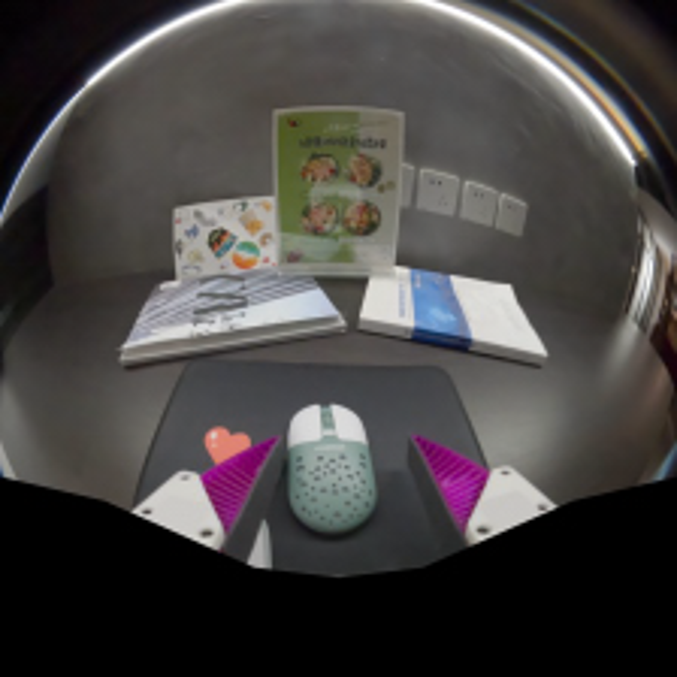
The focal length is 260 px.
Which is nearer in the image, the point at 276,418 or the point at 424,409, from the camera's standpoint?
the point at 276,418

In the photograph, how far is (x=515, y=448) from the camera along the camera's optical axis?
8.01 inches

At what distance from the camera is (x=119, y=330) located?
305 millimetres

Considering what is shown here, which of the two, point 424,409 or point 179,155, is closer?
point 424,409

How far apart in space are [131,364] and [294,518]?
0.263 m

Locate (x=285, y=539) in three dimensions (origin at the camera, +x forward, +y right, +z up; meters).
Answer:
(0.134, -0.035, -0.134)

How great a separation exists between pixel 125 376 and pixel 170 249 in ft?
1.195

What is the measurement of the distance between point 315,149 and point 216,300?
28.6 centimetres

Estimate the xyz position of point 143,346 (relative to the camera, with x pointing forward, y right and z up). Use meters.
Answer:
(0.254, -0.236, -0.010)

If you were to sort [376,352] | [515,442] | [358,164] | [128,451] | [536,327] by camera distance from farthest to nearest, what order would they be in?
[536,327] > [358,164] > [376,352] > [515,442] > [128,451]

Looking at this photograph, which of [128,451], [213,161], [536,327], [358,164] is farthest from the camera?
[536,327]

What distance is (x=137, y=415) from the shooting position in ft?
0.644

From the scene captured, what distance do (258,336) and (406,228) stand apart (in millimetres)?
371

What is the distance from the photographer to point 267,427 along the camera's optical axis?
213 millimetres

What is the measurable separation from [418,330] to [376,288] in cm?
11.7

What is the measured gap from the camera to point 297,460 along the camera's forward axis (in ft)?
0.536

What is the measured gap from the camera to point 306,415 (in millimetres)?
199

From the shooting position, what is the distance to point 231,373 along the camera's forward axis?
0.263 meters

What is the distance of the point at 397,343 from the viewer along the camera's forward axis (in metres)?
0.339

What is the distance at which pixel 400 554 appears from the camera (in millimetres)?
127

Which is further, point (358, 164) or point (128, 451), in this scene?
point (358, 164)

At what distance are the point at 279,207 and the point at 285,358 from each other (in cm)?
26.6

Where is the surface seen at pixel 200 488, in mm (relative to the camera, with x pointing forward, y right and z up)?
(84, -57, -62)
